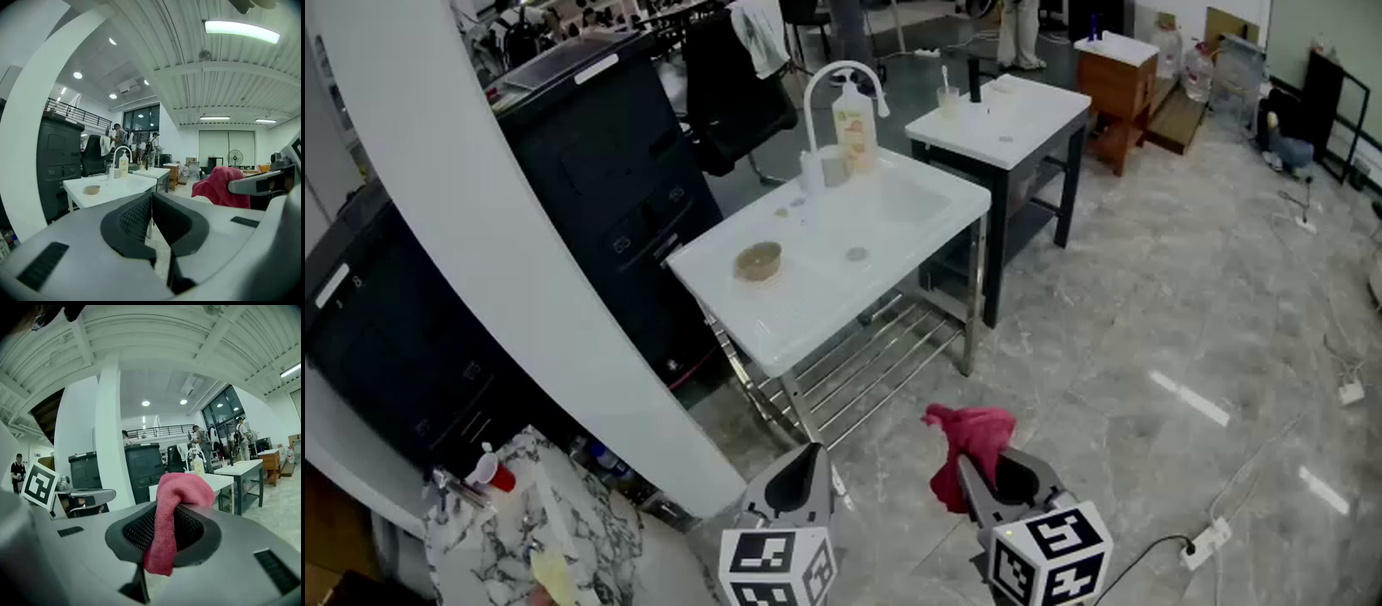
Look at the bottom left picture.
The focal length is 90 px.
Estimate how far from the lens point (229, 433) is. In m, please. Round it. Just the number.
4.1
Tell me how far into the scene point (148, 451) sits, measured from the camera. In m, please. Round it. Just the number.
1.2
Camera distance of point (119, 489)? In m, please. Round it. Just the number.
0.8
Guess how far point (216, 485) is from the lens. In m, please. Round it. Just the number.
0.5
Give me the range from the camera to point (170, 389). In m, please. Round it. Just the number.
4.9
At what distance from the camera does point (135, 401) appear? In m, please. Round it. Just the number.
5.6
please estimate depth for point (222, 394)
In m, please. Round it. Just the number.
3.8
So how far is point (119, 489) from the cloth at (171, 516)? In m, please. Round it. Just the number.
0.8
